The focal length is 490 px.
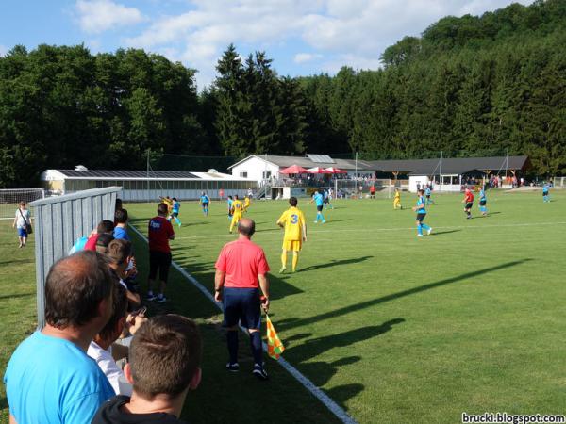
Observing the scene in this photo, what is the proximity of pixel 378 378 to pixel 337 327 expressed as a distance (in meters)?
2.01

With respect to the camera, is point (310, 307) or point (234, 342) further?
point (310, 307)

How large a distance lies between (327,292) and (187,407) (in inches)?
213

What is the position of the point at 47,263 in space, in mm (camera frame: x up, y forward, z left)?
(-707, 6691, 3236)

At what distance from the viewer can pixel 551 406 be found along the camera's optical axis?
4859 millimetres

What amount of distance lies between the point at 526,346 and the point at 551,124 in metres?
77.2

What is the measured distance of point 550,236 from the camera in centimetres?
1862

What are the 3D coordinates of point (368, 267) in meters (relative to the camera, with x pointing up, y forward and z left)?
(-1.45, 12.78, -2.24)

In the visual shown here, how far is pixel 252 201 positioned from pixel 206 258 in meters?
37.2

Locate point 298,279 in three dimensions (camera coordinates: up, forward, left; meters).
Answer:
(-1.58, 11.41, -0.37)

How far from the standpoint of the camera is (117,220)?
879cm

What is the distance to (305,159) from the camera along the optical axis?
7288 centimetres

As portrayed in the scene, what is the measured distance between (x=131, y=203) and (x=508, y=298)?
46.7m

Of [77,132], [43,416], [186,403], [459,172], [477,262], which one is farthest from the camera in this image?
[459,172]

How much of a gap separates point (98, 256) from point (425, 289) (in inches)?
339

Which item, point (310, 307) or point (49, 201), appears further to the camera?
point (310, 307)

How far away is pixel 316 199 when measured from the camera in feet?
84.1

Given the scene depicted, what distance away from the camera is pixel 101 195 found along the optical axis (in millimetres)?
12305

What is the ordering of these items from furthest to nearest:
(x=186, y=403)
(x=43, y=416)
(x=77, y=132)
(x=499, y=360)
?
(x=77, y=132) → (x=499, y=360) → (x=186, y=403) → (x=43, y=416)

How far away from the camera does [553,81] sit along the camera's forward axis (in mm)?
74438

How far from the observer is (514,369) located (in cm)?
577

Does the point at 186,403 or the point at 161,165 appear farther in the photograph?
the point at 161,165

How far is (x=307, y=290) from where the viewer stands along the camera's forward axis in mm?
10219
